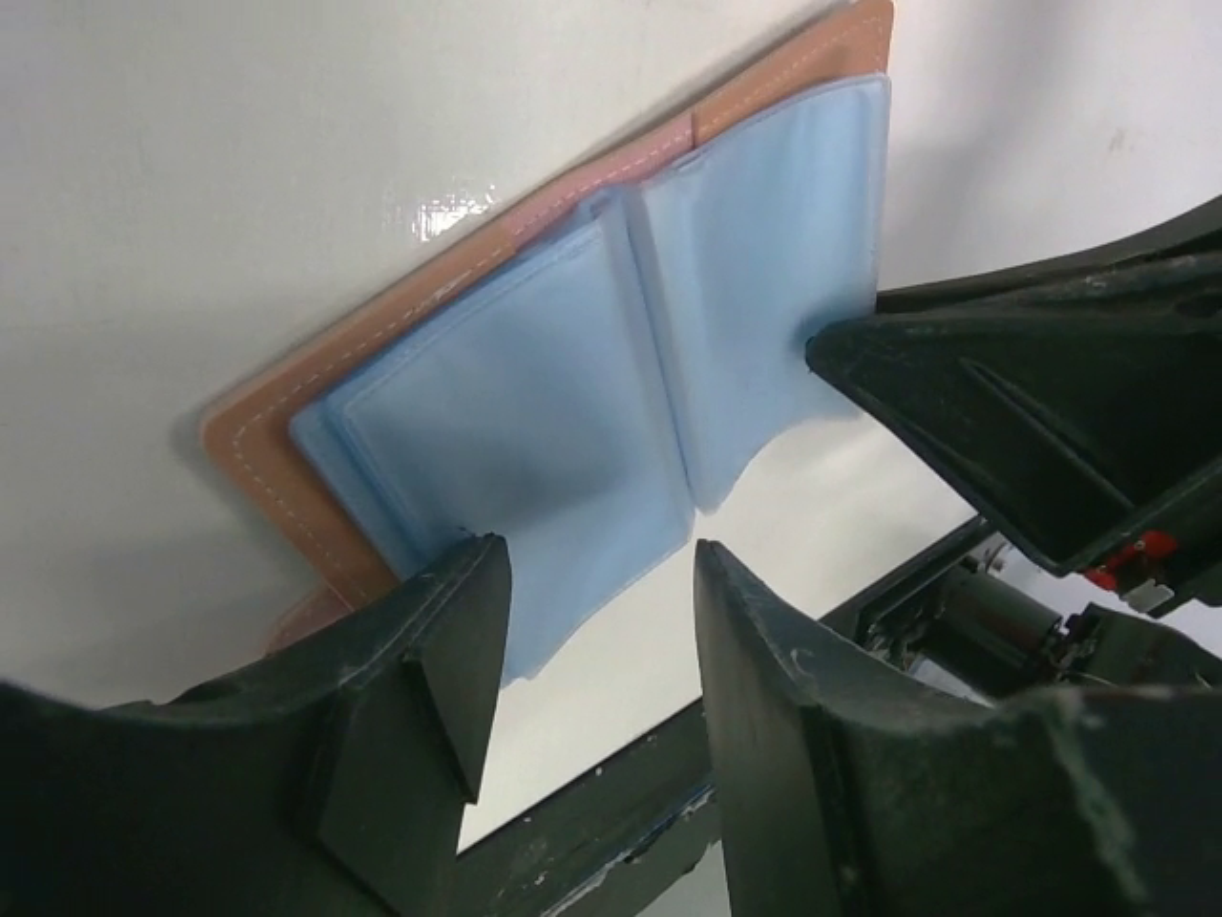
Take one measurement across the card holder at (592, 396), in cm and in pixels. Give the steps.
Real size ≈ 13.5 cm
Edge pixels: (388, 563), (877, 203)
Size in the image = √((877 − 388)² + (563 − 203)²) = 607 px
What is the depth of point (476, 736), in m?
0.12
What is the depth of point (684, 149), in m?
0.14
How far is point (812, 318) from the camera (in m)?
0.19
